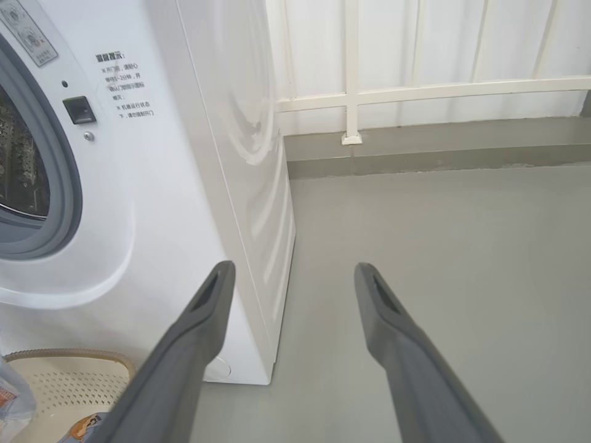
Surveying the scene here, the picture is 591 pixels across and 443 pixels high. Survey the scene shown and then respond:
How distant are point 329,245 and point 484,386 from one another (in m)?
0.395

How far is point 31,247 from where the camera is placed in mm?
348

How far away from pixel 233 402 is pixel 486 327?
0.435 meters

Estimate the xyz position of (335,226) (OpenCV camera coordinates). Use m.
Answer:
(0.106, 0.012, 0.793)

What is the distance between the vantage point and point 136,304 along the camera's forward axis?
1.197 feet

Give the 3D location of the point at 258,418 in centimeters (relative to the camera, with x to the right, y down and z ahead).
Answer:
(-5.4, 29.4, 44.6)

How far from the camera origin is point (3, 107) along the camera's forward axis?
1.580 feet

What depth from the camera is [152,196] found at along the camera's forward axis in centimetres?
26.7

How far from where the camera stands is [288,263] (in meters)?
0.641

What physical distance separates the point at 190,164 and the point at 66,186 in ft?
0.492

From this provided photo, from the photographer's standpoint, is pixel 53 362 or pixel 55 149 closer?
pixel 55 149

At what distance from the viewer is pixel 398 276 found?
24.74 inches

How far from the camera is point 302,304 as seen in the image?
0.605m

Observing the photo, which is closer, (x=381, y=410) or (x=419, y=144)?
(x=381, y=410)

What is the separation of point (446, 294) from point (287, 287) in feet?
1.016

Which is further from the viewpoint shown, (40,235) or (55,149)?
(40,235)

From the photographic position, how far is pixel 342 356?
1.667 feet

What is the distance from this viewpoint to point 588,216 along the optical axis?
693 mm

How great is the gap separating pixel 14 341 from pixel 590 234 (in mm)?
1132

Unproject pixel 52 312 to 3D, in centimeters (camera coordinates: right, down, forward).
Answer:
(-33.5, 12.6, 39.8)

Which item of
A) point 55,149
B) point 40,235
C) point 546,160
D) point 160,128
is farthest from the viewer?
point 546,160

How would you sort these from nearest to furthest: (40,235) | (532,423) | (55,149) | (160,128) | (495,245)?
(160,128) < (55,149) < (40,235) < (532,423) < (495,245)

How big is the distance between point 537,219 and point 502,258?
180 millimetres
